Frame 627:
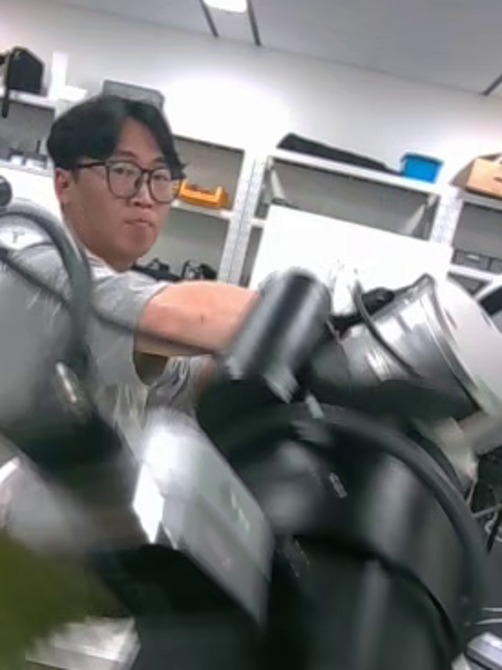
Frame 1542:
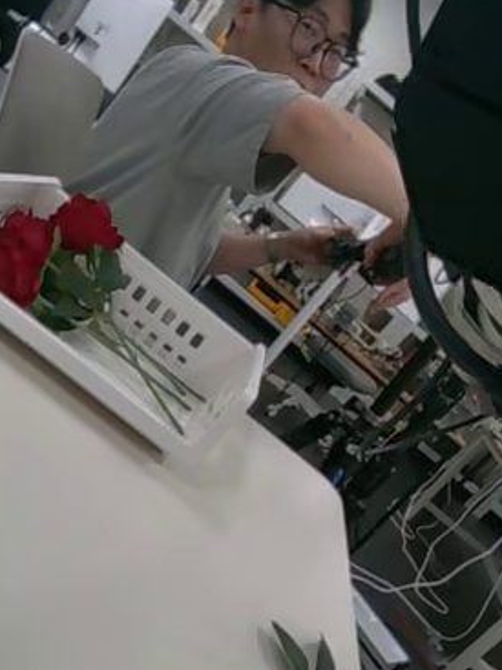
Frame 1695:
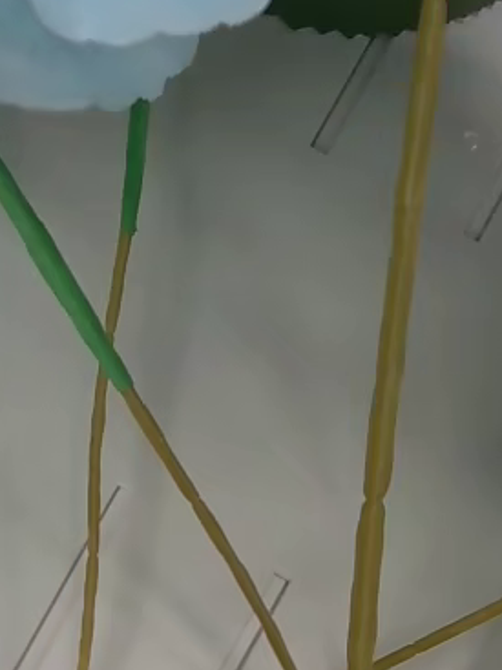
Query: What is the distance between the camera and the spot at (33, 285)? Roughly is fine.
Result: 0.2 m
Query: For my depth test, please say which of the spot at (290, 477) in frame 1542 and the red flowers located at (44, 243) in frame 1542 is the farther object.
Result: the spot at (290, 477) in frame 1542
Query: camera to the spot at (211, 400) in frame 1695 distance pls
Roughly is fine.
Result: 0.2 m
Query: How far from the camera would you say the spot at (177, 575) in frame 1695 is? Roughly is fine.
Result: 0.2 m
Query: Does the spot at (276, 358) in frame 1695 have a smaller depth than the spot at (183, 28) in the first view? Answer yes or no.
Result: yes
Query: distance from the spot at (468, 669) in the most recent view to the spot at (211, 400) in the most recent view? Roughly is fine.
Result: 0.1 m
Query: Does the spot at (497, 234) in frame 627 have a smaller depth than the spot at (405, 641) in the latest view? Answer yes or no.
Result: no
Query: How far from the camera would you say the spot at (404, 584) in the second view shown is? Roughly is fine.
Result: 3.2 m
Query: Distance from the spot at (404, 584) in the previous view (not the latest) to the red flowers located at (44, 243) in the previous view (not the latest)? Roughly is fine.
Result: 2.9 m
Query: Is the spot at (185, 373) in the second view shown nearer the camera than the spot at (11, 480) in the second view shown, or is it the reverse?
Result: the spot at (11, 480) in the second view shown
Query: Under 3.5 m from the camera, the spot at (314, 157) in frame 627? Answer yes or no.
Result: no
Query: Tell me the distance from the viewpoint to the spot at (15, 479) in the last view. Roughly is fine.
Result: 0.2 m
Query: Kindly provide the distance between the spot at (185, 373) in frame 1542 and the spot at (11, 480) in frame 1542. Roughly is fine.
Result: 0.5 m
